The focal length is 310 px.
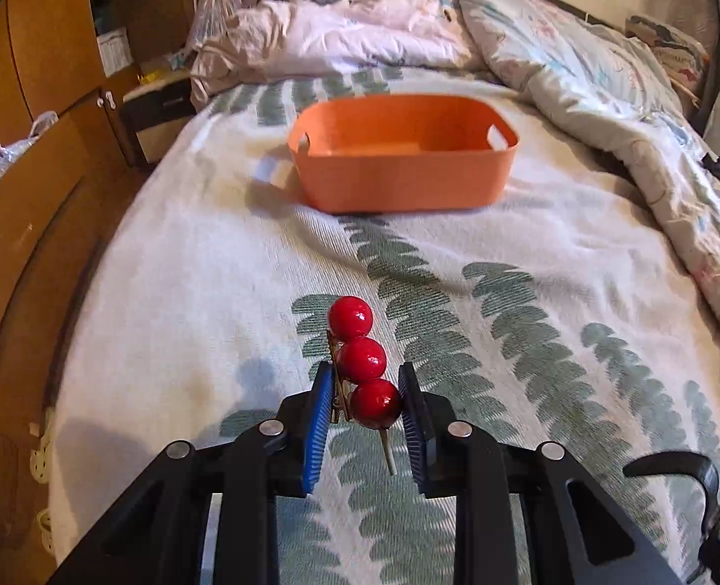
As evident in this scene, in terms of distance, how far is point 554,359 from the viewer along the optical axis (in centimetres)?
17.4

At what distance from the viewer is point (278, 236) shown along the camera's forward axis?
0.249 m

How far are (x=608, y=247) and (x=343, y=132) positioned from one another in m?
0.308

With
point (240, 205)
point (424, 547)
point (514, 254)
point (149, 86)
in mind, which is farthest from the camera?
point (149, 86)

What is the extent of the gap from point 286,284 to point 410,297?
0.089 metres

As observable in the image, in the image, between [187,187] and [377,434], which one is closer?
[377,434]

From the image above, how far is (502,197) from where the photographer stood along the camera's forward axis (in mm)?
267

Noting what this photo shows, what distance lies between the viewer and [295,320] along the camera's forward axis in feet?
0.668

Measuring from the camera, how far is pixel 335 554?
0.387 ft

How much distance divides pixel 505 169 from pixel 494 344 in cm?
14.5

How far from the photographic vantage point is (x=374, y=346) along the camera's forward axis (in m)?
0.117

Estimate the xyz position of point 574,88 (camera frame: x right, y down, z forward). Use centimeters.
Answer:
(42.3, -40.3, 40.1)

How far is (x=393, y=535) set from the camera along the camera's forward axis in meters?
0.125

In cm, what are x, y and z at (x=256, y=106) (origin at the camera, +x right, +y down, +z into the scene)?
(-17.7, -31.7, 44.0)

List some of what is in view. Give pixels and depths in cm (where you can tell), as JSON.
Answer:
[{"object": "bed", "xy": [169, 277], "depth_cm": 21.9}, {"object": "rumpled duvet", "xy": [611, 102]}, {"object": "orange basket", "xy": [405, 162], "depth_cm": 21.4}]

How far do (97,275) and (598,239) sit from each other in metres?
0.522

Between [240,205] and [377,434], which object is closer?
[377,434]

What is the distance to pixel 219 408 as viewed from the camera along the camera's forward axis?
6.39 inches
